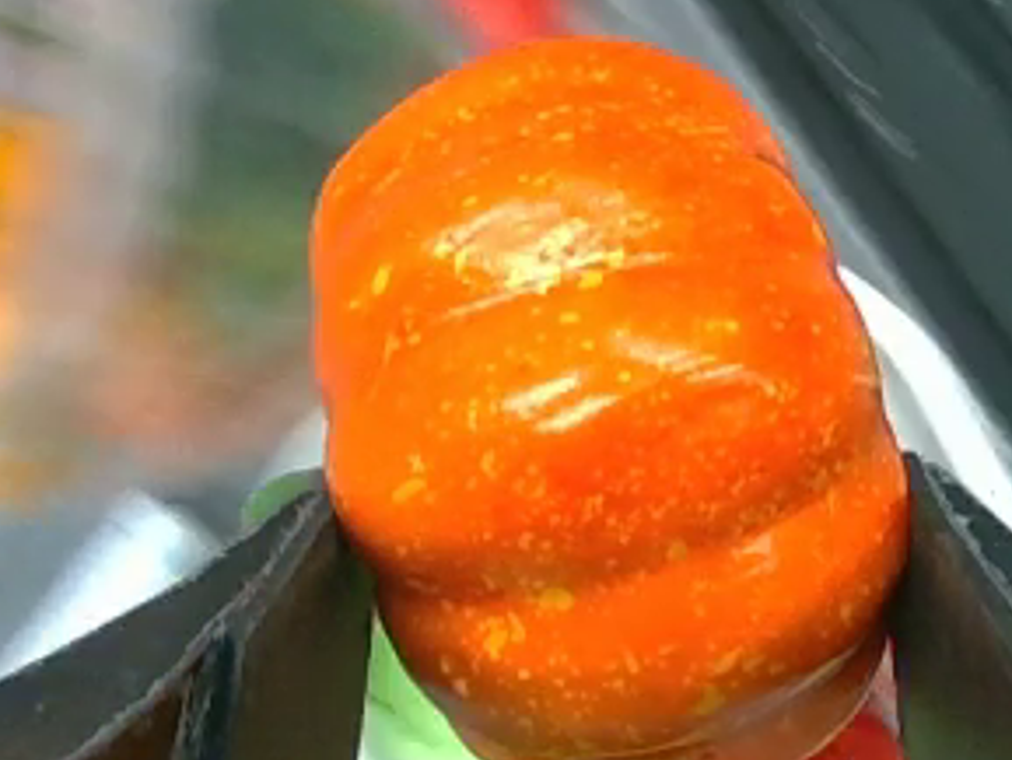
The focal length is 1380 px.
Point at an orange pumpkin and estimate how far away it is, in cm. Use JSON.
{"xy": [618, 464], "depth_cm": 11.3}
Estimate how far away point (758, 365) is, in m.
0.117
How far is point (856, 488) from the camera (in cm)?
12.5
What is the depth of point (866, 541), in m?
0.126
